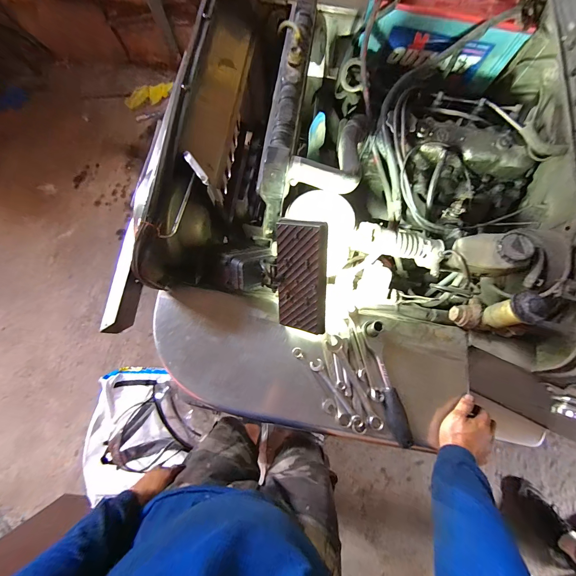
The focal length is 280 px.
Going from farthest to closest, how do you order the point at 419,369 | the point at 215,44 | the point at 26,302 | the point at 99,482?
the point at 26,302
the point at 99,482
the point at 215,44
the point at 419,369

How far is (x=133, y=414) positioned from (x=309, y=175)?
101.0 centimetres

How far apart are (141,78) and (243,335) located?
1.969 m

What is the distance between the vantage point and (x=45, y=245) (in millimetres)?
1499

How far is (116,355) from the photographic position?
53.02 inches

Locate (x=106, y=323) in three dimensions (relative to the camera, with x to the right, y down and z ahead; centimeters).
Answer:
(-61.1, 11.8, 95.0)

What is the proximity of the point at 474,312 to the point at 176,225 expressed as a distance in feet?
2.047

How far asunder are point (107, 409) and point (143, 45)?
201.5cm

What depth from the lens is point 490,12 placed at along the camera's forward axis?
0.699 meters

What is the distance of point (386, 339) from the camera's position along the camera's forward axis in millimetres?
594

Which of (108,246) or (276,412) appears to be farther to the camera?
(108,246)

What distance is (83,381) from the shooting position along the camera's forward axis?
1342 mm

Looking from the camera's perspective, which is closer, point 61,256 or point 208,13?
point 208,13

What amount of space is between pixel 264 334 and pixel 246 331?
0.041m

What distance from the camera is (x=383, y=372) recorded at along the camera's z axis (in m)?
0.575

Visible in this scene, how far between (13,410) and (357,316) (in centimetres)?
167.3

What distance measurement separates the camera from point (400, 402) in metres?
0.562

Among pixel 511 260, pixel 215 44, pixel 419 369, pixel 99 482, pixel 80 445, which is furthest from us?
pixel 80 445

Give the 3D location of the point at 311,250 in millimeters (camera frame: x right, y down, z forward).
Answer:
(41, -66, 493)

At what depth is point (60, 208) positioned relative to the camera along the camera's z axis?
152.5 cm

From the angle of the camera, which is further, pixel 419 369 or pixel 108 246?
pixel 108 246

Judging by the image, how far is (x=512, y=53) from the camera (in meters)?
0.765

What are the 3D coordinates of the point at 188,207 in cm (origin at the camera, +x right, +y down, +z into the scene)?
(-21.7, -17.7, 61.7)
